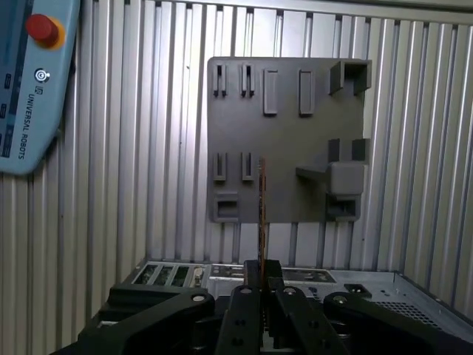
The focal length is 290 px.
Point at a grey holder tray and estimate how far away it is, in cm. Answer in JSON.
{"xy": [291, 111], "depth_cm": 38.0}
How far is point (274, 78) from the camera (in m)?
0.37
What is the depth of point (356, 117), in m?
0.39
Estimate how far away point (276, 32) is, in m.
0.38
